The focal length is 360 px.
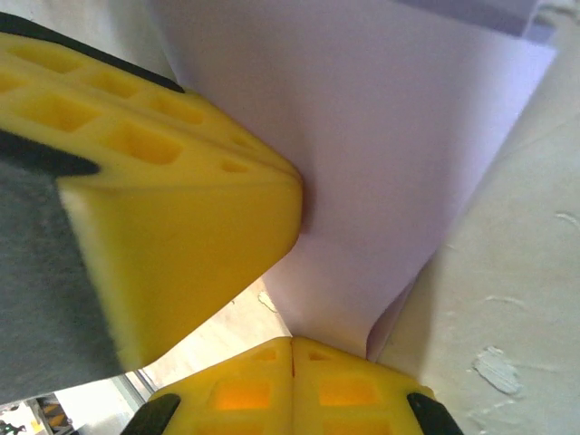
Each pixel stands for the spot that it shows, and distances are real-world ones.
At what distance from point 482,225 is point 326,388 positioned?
0.043 m

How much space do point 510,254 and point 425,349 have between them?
2.5 cm

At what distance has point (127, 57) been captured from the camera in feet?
0.343

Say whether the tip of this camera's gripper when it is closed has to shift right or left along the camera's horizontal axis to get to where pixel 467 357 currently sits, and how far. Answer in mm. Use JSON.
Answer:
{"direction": "right", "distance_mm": 29}

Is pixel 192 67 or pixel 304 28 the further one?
pixel 192 67

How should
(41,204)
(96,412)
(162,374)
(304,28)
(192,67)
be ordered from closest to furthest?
1. (41,204)
2. (304,28)
3. (192,67)
4. (162,374)
5. (96,412)

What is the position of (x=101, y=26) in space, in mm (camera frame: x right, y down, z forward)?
(-59, -60, 109)

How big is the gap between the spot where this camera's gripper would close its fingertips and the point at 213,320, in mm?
39

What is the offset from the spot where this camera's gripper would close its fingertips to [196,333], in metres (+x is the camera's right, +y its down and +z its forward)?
(-0.037, 0.008, 0.043)

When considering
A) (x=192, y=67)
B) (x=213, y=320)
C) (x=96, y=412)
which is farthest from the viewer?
(x=96, y=412)

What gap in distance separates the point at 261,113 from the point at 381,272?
40 millimetres

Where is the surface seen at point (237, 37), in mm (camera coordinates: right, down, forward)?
(-11, -37, 72)

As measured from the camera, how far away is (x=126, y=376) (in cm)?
24.9

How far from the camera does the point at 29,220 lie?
0.040 metres

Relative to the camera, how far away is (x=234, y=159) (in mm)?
60

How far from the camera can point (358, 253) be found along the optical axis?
0.069 m

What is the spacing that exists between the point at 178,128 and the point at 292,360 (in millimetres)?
53

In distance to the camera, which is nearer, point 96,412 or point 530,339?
point 530,339

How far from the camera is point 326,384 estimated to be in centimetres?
7.0

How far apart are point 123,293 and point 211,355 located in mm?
94

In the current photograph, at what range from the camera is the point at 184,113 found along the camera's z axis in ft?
0.238

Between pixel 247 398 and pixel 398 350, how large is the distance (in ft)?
0.102

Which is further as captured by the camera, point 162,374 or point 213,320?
point 162,374

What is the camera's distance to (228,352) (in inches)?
4.81

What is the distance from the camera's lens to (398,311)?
0.219 ft

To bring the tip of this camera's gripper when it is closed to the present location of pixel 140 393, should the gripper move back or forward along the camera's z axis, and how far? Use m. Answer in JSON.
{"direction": "forward", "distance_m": 0.143}

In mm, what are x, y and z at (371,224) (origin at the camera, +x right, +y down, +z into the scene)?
(15, 1, 65)
